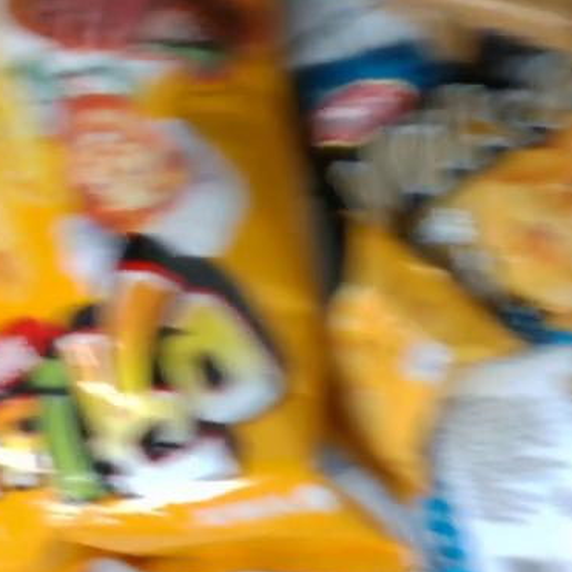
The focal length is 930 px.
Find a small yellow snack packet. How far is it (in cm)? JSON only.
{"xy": [407, 329], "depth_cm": 31.3}
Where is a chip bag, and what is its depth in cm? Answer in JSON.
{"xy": [77, 105], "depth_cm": 30.7}
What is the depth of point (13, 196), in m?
0.305
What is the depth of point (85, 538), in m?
0.310
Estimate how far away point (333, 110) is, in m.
0.349
